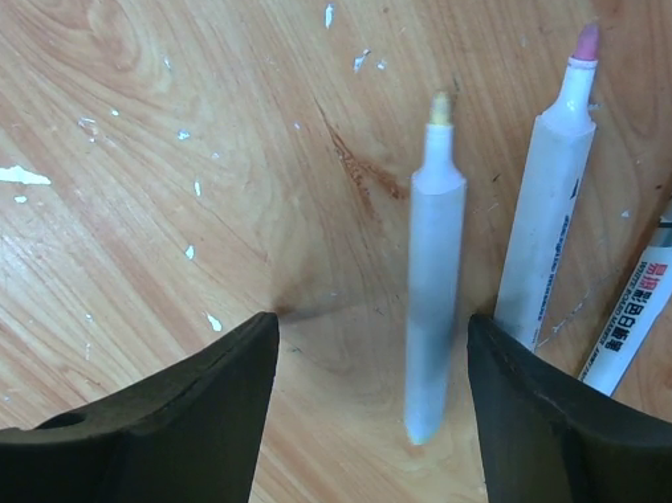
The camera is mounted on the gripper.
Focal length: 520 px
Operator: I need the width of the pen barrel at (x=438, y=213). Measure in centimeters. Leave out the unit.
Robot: 1.3
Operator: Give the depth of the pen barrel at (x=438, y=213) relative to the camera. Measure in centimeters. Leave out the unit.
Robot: 12.2
